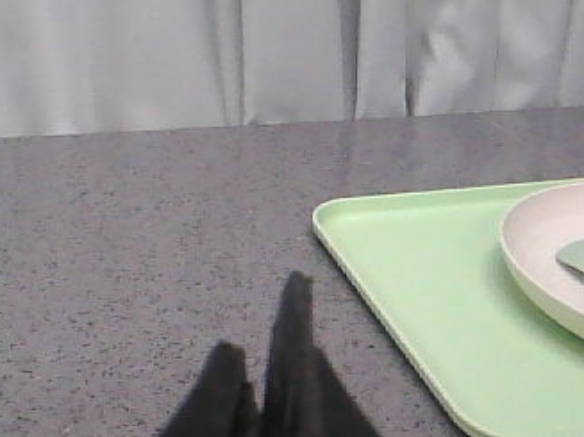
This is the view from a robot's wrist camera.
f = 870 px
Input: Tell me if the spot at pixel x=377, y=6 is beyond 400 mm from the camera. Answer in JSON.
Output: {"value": true}
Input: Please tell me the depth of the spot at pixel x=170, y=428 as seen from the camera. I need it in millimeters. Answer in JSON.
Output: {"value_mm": 95}
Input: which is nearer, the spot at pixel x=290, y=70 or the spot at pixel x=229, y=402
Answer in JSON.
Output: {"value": "spot at pixel x=229, y=402"}
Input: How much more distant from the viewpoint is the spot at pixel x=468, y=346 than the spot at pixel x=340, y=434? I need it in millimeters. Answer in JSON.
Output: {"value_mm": 376}
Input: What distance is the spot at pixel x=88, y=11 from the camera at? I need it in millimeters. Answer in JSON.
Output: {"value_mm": 717}
